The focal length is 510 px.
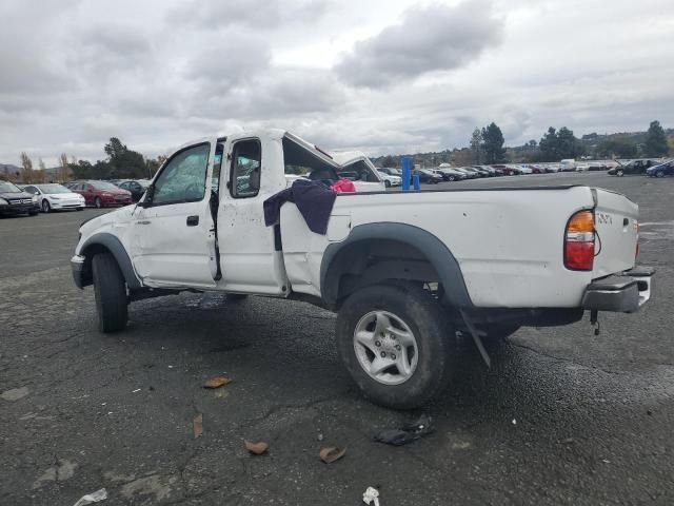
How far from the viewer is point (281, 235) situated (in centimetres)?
394

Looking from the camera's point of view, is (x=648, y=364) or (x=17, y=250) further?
(x=17, y=250)

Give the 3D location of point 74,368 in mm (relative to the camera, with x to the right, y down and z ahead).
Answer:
(-2321, 1019, 4504)

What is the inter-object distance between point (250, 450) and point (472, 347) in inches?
94.9

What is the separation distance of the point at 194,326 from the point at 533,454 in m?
3.94

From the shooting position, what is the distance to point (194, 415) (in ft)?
11.5

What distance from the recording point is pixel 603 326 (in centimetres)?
510

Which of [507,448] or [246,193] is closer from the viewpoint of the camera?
[507,448]

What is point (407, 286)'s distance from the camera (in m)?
3.40

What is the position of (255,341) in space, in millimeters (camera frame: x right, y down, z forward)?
(-816, 879, 5098)

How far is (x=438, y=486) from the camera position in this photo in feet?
8.56

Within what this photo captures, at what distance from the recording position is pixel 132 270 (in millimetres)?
5223

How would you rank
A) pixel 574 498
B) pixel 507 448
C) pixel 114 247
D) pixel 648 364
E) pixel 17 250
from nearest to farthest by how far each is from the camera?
pixel 574 498
pixel 507 448
pixel 648 364
pixel 114 247
pixel 17 250

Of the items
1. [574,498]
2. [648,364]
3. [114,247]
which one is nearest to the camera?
[574,498]

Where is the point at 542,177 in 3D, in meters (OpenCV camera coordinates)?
(20.52, -7.50, 50.81)

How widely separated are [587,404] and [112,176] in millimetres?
75380

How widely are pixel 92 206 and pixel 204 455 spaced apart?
28816mm

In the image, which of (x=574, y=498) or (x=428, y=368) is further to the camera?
(x=428, y=368)

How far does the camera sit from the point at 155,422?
344cm

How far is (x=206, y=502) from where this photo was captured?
257cm

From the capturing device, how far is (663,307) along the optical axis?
5543 mm

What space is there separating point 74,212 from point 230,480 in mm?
26787

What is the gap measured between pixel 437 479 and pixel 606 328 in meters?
3.21
